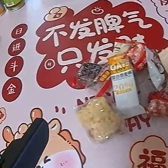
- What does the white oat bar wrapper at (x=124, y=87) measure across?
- 4.4 centimetres.
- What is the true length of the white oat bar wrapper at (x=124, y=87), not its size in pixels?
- 12.1 centimetres.
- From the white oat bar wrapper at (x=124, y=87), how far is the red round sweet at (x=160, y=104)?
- 7.1 centimetres.
